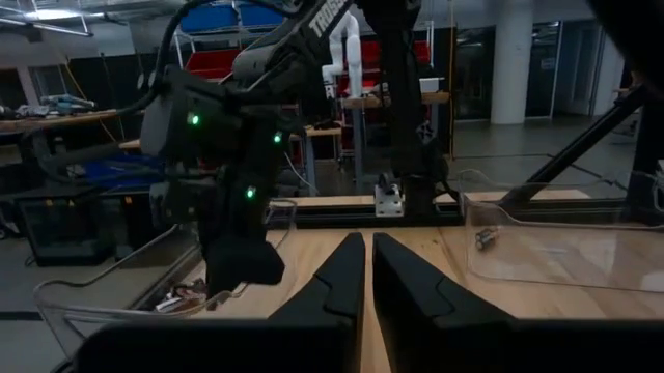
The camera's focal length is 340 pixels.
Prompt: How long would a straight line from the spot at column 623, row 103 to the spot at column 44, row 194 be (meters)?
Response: 3.1

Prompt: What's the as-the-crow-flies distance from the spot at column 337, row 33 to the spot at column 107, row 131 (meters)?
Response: 2.7

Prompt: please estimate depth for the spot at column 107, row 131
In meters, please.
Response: 3.5

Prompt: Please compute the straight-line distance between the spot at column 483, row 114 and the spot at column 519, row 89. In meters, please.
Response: 0.6

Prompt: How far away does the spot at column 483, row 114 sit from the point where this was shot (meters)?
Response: 5.3

